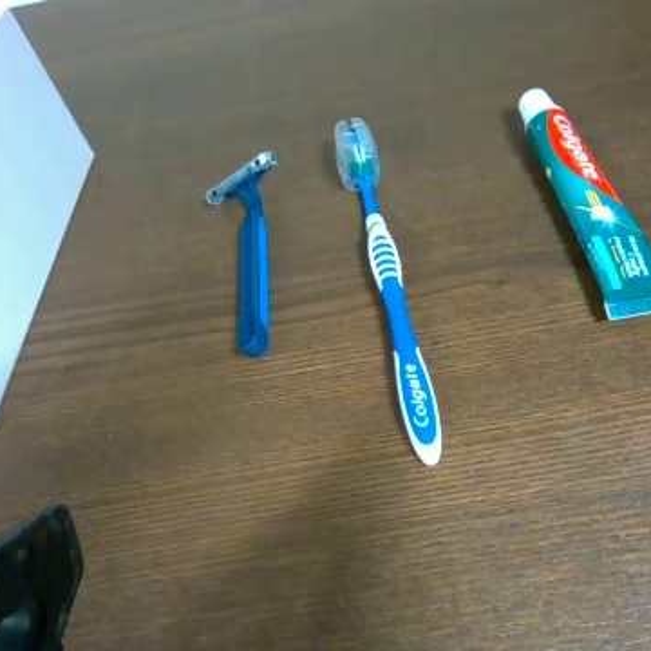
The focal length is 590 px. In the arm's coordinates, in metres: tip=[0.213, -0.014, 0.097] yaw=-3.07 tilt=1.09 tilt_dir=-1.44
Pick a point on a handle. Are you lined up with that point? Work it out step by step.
Handle: pixel (415, 387)
Where the gripper would land if lowered straight down: below the image
Offset right in the image ≈ 0.009 m
Offset up in the image ≈ 0.091 m
Image right, in the arm's axes = (cos(yaw), sin(yaw)) = (cos(-3.07), sin(-3.07)) = (-0.997, -0.072)
Image up, in the arm's axes = (-sin(yaw), cos(yaw)) = (0.072, -0.997)
Move = offset right × image right + offset up × image up = 0.009 × (-0.997, -0.072) + 0.091 × (0.072, -0.997) = (-0.002, -0.091) m
New position = tip + move = (0.213, -0.014) + (-0.002, -0.091) = (0.211, -0.105) m
Distance to move = √((-0.002)² + (-0.091)²) = 0.091 m
Lined up (within 0.02 m)? 0.091 ≥ 0.02, so no
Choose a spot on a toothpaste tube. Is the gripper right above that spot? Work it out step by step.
Toothpaste tube: pixel (637, 283)
Where the gripper would land if lowered straight down: below the image
Offset right in the image ≈ 0.104 m
Offset up in the image ≈ 0.133 m
Image right, in the arm's axes = (cos(yaw), sin(yaw)) = (cos(-3.07), sin(-3.07)) = (-0.997, -0.072)
Image up, in the arm's axes = (-sin(yaw), cos(yaw)) = (0.072, -0.997)
Move = offset right × image right + offset up × image up = 0.104 × (-0.997, -0.072) + 0.133 × (0.072, -0.997) = (-0.094, -0.140) m
New position = tip + move = (0.213, -0.014) + (-0.094, -0.140) = (0.119, -0.154) m
Distance to move = √((-0.094)² + (-0.140)²) = 0.169 m
Lined up (within 0.02 m)? 0.169 ≥ 0.02, so no
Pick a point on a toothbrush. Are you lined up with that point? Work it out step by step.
Toothbrush: pixel (358, 165)
Where the gripper would land if lowered straight down: below the image
Offset right in the image ≈ -0.013 m
Offset up in the image ≈ 0.221 m
Image right, in the arm's axes = (cos(yaw), sin(yaw)) = (cos(-3.07), sin(-3.07)) = (-0.997, -0.072)
Image up, in the arm's axes = (-sin(yaw), cos(yaw)) = (0.072, -0.997)
Move = offset right × image right + offset up × image up = -0.013 × (-0.997, -0.072) + 0.221 × (0.072, -0.997) = (0.029, -0.219) m
New position = tip + move = (0.213, -0.014) + (0.029, -0.219) = (0.242, -0.233) m
Distance to move = √(0.029² + (-0.219)²) = 0.221 m
Lined up (within 0.02 m)? 0.221 ≥ 0.02, so no
